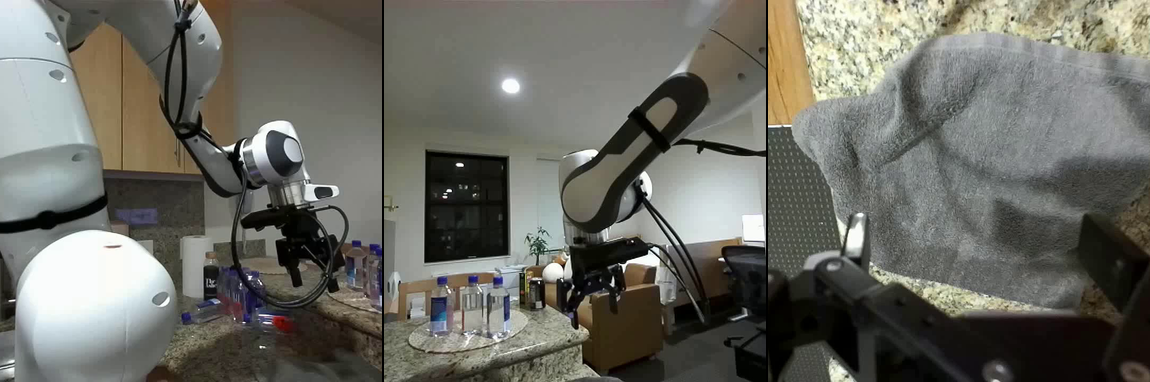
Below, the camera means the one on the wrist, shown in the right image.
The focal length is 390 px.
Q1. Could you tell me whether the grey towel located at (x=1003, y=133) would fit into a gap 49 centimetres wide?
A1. Yes.

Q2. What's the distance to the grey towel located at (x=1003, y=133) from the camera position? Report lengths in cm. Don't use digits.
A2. Thirty-seven centimetres.

